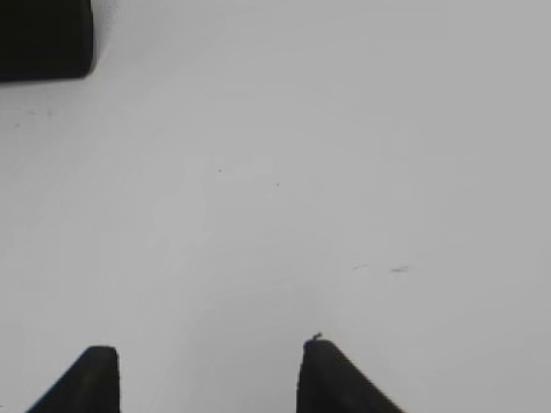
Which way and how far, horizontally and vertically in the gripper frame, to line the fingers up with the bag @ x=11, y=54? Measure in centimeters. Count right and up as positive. [-12.1, 4.0]
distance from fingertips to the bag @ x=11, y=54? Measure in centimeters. 33.0
